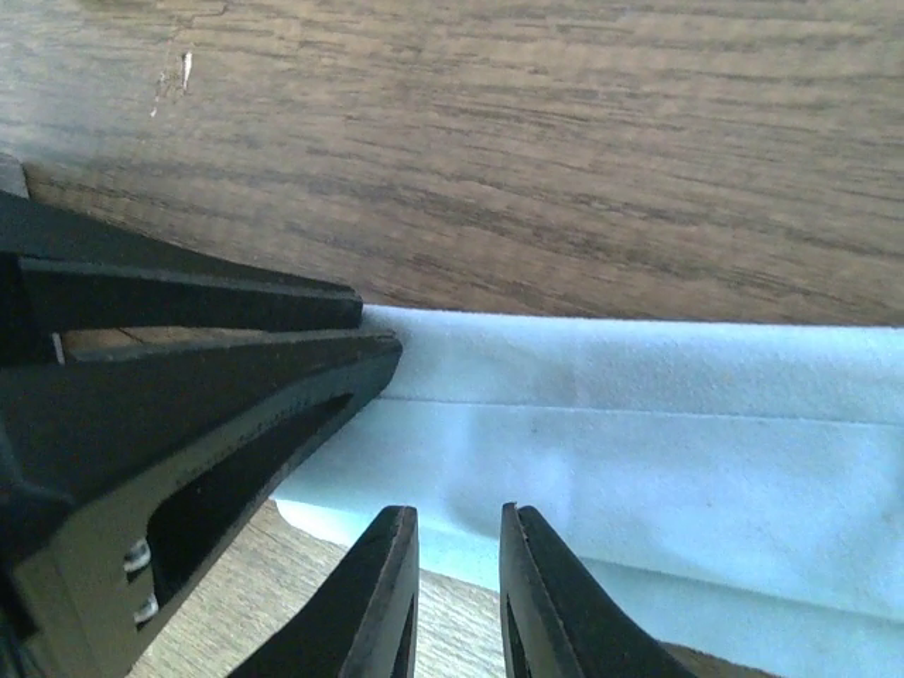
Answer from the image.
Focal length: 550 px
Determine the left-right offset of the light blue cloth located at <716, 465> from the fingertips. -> Right: 1.8 inches
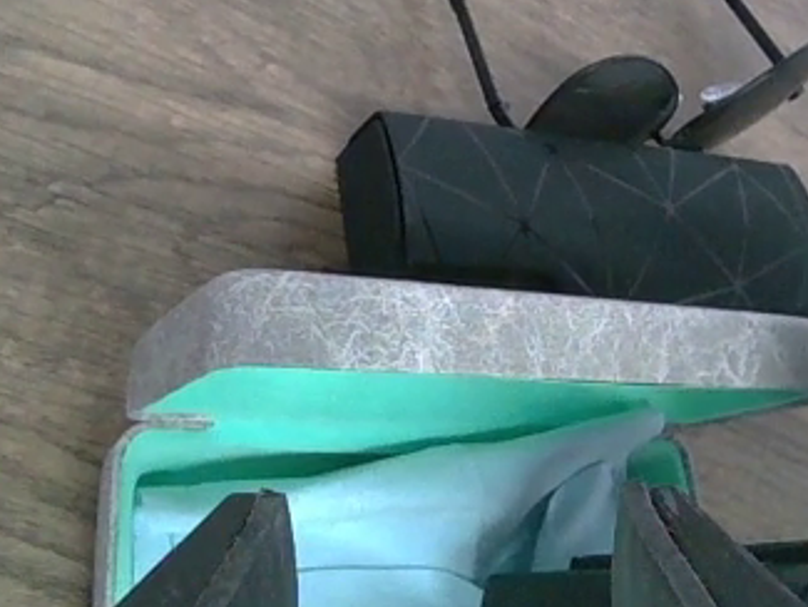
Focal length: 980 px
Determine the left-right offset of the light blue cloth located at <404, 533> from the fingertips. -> Left: 0.5 inches
